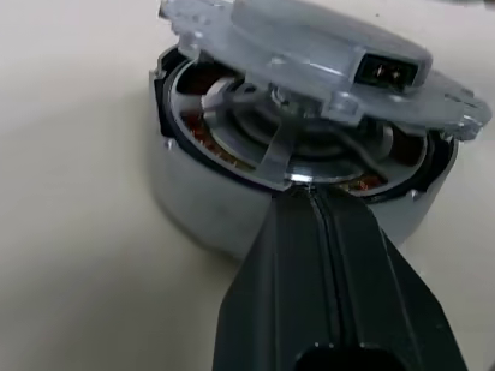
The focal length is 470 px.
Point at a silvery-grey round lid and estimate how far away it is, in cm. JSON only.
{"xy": [291, 45], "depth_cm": 11.5}
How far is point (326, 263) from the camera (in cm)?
6.5
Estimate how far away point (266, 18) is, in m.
0.120
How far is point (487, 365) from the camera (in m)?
0.125
